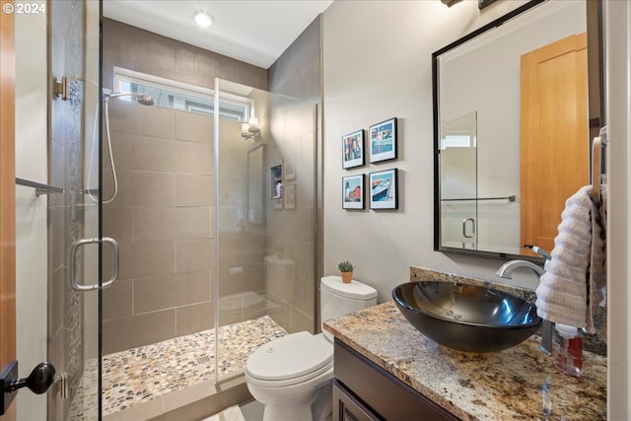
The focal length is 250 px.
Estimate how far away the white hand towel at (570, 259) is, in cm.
63.1
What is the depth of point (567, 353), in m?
0.708
